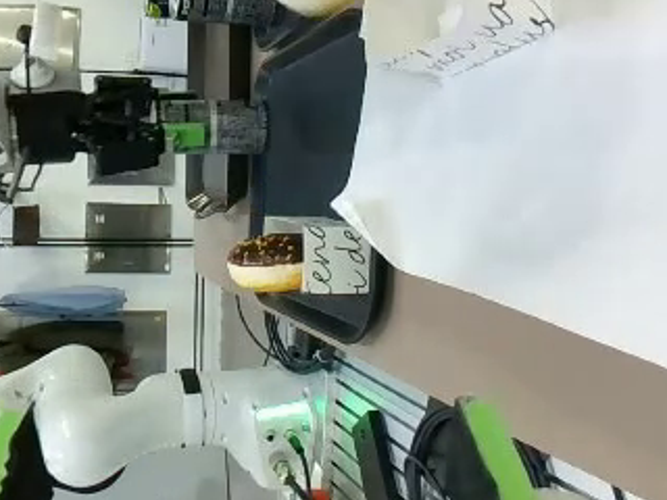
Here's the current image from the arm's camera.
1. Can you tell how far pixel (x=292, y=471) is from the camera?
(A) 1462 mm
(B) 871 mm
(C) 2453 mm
(B) 871 mm
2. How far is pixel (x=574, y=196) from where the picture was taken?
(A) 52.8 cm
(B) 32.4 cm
(B) 32.4 cm
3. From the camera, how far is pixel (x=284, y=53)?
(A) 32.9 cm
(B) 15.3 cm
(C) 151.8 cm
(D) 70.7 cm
(D) 70.7 cm
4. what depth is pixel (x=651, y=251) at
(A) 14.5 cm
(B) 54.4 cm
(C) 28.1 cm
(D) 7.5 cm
(C) 28.1 cm
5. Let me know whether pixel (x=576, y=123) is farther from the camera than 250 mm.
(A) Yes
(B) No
(A) Yes
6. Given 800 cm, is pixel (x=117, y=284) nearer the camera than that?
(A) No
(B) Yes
(B) Yes
